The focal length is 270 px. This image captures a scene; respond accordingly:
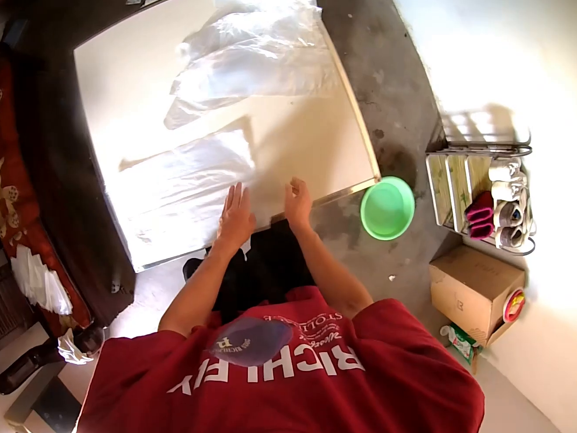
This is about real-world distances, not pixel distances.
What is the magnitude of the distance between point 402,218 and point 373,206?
200 mm

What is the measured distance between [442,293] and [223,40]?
1646mm

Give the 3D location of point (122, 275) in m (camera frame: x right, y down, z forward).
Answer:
(-0.916, 0.336, 1.260)

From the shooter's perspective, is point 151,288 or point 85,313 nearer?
point 85,313

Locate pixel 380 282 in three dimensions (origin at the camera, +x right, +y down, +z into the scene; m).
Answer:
(0.555, 0.392, 1.504)

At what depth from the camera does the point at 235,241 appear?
0.571m

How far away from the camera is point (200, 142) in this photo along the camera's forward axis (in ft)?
2.254

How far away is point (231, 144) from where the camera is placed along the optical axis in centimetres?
70.0

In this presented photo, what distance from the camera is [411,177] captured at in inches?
55.04

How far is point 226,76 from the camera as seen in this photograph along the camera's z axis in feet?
2.154

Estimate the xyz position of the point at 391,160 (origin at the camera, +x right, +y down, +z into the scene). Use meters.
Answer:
(0.584, -0.306, 1.409)

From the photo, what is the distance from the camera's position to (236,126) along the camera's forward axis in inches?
27.32

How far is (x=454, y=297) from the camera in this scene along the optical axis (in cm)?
126.6

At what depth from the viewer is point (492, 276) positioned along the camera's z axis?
4.633 feet

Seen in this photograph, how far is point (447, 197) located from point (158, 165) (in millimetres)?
1514

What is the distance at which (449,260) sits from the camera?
2.148 meters

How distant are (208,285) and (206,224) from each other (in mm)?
295

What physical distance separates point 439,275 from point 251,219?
129.0 centimetres

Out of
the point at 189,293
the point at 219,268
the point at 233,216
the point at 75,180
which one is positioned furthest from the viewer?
the point at 75,180

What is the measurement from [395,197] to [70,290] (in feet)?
5.415

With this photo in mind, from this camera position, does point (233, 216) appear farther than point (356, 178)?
No

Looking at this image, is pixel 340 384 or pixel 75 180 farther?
pixel 75 180

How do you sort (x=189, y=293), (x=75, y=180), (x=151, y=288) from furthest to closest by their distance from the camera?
(x=151, y=288) → (x=75, y=180) → (x=189, y=293)
